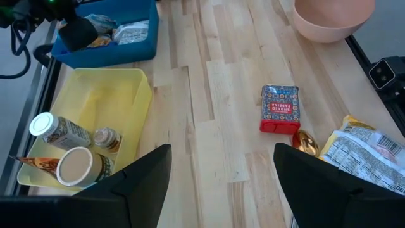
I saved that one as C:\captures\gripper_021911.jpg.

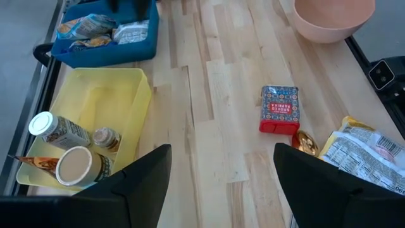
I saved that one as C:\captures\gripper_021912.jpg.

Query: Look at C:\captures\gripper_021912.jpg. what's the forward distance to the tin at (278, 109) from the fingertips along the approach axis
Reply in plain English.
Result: Around 0.251 metres to go.
